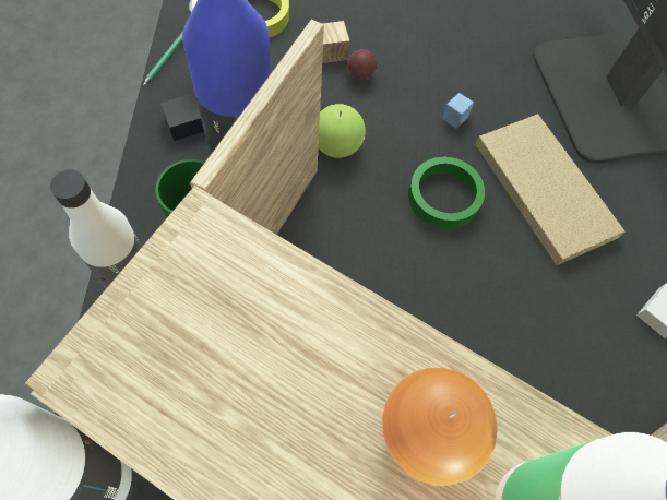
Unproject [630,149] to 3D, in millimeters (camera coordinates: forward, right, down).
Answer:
(846, 415, -141)

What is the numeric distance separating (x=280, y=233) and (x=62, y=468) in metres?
0.396

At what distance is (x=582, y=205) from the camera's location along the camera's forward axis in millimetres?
790

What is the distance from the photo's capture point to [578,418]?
0.428 meters

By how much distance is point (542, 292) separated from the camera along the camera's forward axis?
758 millimetres

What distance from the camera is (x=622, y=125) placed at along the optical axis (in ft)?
2.833

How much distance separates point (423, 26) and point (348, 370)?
2.234ft

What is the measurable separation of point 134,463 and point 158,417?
0.032 m

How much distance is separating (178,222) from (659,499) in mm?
366

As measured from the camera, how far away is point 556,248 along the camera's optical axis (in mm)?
761

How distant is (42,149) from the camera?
189.4cm

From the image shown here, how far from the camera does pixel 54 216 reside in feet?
5.889

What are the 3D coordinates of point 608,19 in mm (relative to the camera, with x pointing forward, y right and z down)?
(965, 440, -370)

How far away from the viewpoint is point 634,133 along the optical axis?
33.77 inches

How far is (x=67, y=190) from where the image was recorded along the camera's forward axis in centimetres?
52.4

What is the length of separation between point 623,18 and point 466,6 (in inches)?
9.96

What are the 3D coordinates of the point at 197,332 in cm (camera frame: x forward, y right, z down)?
(44.0, -10.1, 6.1)
